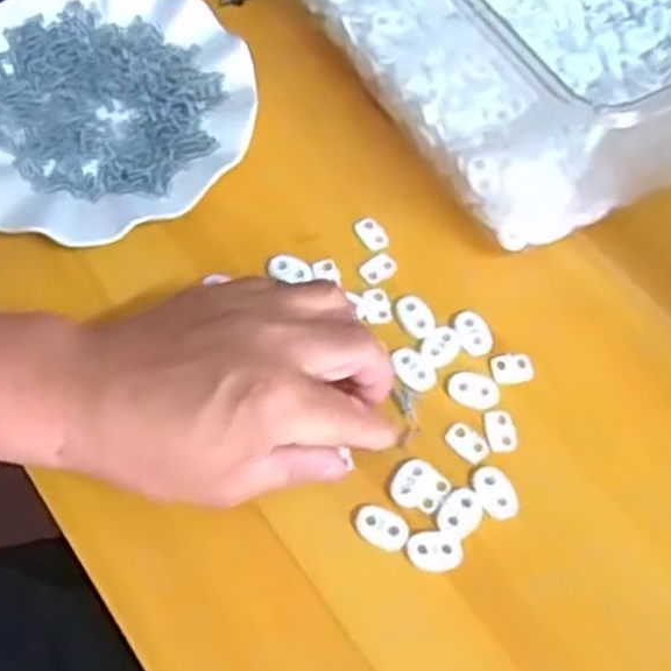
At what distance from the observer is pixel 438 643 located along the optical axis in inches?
16.16

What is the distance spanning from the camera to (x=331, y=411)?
14.65 inches

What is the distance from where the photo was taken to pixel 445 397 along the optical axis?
44.5 cm

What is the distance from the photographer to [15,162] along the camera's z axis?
47.6cm

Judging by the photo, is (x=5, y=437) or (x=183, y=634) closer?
(x=5, y=437)

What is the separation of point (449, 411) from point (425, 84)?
0.560 feet

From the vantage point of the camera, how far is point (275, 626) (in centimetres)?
40.6

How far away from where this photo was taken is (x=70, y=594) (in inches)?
17.87

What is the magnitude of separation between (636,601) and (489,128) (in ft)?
0.773

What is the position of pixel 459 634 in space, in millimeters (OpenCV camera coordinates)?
(50, 124, 413)

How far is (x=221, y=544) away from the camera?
41.3 cm

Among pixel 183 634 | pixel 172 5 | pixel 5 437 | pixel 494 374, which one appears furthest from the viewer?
pixel 172 5

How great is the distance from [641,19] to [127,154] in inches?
12.89

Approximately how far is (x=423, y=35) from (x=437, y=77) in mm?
33

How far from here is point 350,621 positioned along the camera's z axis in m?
0.410

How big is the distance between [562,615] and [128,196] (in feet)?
0.912

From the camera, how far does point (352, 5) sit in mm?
510

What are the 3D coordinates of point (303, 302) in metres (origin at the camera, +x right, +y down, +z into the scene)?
(-0.015, -0.015, 0.386)

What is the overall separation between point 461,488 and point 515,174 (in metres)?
0.156

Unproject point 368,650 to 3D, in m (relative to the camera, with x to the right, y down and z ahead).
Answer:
(0.012, 0.130, 0.406)

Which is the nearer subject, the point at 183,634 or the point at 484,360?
the point at 183,634

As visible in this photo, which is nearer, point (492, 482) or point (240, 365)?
point (240, 365)

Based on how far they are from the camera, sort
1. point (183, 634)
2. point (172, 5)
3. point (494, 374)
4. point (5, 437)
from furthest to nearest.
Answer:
1. point (172, 5)
2. point (494, 374)
3. point (183, 634)
4. point (5, 437)
